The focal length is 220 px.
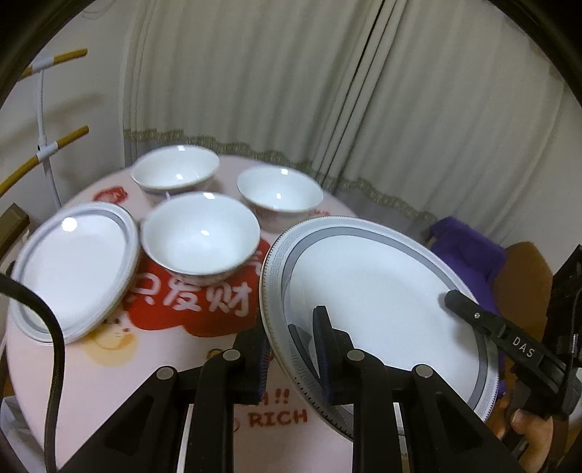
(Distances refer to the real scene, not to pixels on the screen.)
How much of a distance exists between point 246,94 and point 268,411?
132.5 centimetres

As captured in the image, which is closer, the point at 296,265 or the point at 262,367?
the point at 262,367

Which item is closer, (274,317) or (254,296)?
(274,317)

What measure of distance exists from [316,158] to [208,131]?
696 mm

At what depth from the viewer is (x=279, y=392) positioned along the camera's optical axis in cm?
19.3

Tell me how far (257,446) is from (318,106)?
4.115ft

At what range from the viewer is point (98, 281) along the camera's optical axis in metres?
0.207

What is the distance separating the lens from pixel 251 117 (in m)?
1.090

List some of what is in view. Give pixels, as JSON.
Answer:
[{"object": "bamboo-and-white rack", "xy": [47, 145]}, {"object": "round pink table", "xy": [109, 364]}]

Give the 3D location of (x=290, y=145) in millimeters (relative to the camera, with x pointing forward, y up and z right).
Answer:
(1167, 605, -2)

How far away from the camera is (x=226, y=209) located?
0.297 metres

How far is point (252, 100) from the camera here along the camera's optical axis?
1.016m

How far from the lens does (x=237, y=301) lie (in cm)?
25.8

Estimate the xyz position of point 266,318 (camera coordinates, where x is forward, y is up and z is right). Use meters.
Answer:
(0.105, -0.031, -0.011)

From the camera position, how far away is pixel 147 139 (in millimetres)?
1260

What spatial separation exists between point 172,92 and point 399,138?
1.384m

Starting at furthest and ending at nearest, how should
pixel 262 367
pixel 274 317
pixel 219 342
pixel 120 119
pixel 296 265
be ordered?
pixel 120 119 → pixel 219 342 → pixel 296 265 → pixel 274 317 → pixel 262 367

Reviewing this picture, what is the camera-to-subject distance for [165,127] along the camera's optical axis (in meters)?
1.189
